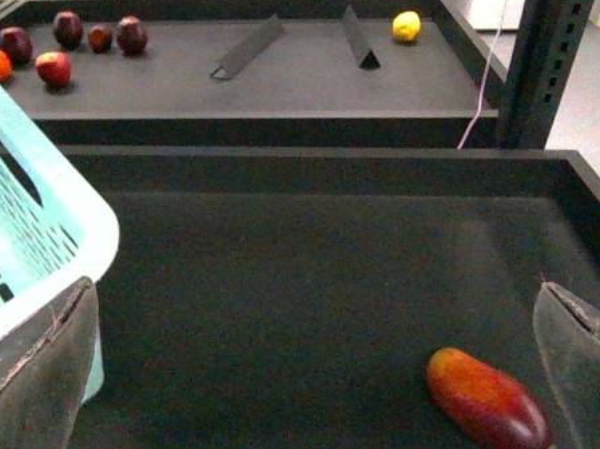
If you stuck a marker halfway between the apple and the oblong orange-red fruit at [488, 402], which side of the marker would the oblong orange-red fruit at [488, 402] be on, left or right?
right
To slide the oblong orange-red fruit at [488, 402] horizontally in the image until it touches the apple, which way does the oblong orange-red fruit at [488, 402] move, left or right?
left
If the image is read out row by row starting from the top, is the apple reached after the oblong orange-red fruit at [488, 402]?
no
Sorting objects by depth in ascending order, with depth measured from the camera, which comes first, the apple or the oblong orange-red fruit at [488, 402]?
the oblong orange-red fruit
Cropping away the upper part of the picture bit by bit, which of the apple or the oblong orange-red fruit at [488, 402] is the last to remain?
the oblong orange-red fruit
